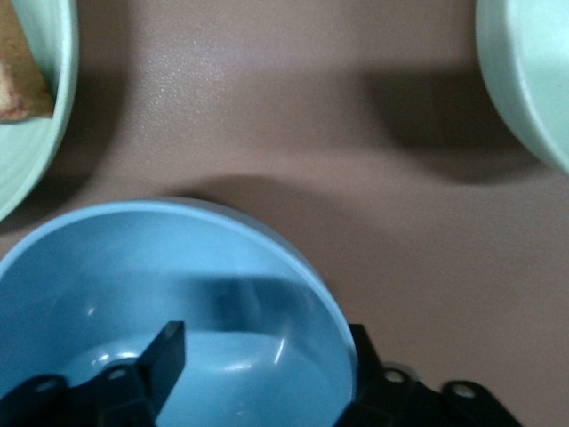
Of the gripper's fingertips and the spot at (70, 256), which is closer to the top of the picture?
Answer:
The spot at (70, 256) is closer to the top edge than the gripper's fingertips.
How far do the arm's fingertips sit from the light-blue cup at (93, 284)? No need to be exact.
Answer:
I'd put it at 8 centimeters.
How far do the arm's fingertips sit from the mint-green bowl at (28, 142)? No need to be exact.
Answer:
I'd put it at 14 centimeters.
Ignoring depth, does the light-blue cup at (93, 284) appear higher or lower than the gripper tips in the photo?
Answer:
The light-blue cup at (93, 284) is higher in the photo.
